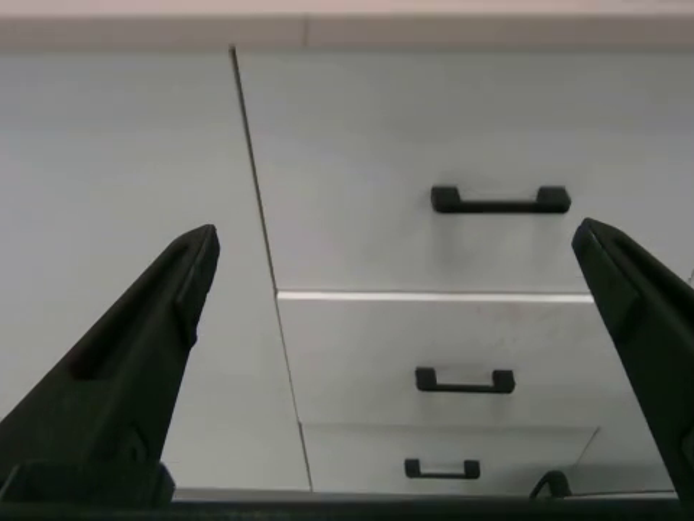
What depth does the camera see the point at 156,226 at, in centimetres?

approximately 39.2 centimetres

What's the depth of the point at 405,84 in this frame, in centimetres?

approximately 30.8 centimetres

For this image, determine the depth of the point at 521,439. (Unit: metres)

approximately 0.573 metres

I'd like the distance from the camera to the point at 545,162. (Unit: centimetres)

approximately 34.1 centimetres

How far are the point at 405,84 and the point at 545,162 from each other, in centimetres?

approximately 12.0 centimetres

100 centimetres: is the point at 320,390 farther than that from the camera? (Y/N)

N

